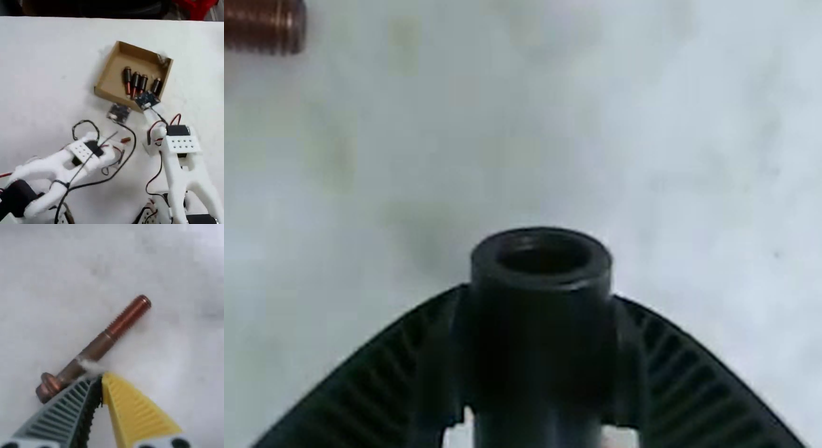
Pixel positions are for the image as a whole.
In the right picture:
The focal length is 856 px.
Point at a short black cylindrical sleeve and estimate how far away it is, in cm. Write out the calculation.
Location: (538, 382)
Edges: (473, 370), (611, 370)
Apparent size = 611 - 473 = 138 px
Physical size ≈ 2.0 cm
Depth = focal length * physical size / apparent size = 856 * 2.0 / 138 = 12.4 cm
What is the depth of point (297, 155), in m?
0.15
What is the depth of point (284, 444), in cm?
9.8
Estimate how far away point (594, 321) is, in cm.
12.1
